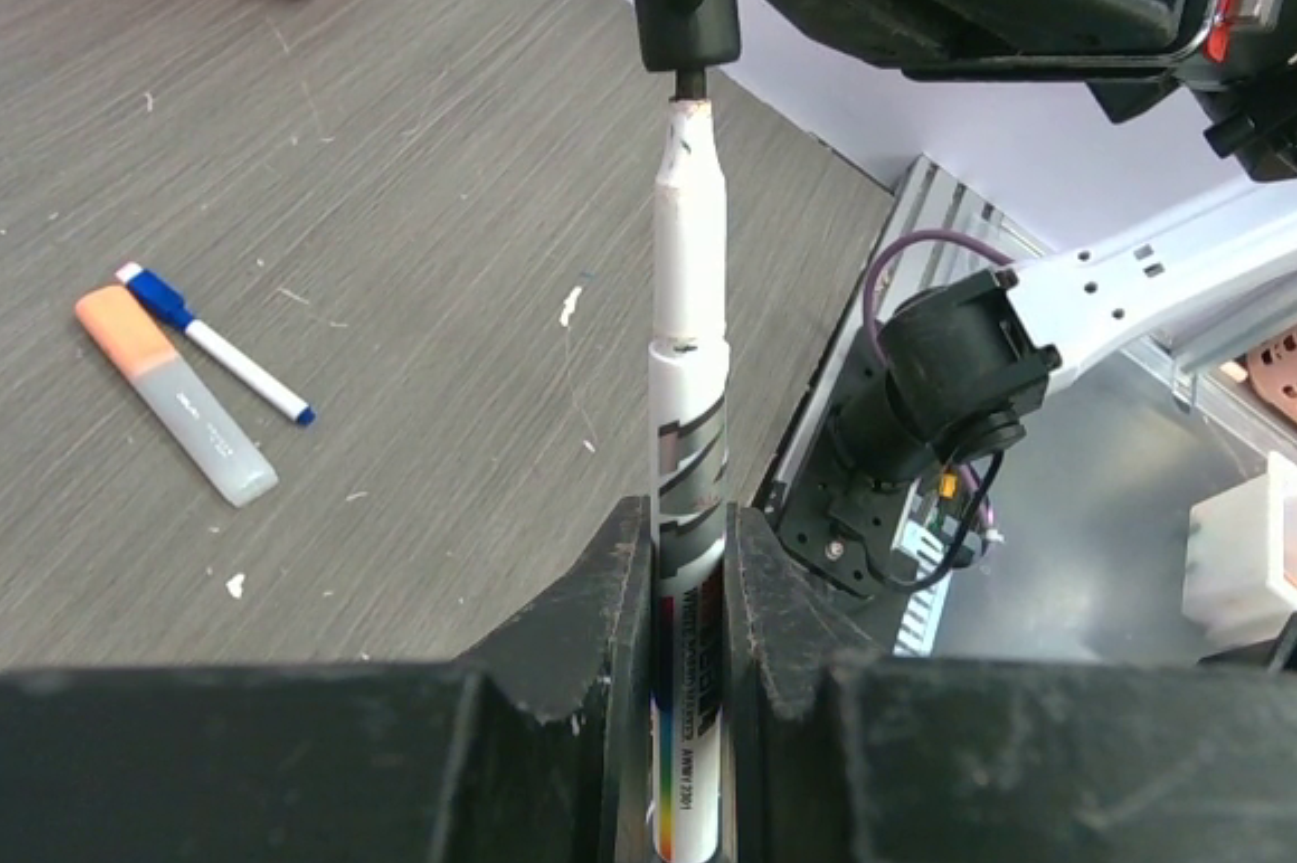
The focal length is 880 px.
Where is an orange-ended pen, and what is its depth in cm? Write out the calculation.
Pixel: (135, 343)
Edge pixels: (93, 294), (258, 494)
Apparent size = sqrt((258 - 93)**2 + (494 - 294)**2) = 259 px
Actual size ~ 11.7 cm
Depth = focal length * actual size / apparent size = 880 * 11.7 / 259 = 39.8 cm
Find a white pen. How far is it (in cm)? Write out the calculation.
Pixel: (153, 294)
Edge pixels: (123, 267), (304, 424)
Apparent size = sqrt((304 - 123)**2 + (424 - 267)**2) = 240 px
Actual size ~ 11.1 cm
Depth = focal length * actual size / apparent size = 880 * 11.1 / 240 = 40.7 cm
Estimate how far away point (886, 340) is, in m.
0.47
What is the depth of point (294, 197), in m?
0.47
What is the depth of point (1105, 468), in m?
0.66
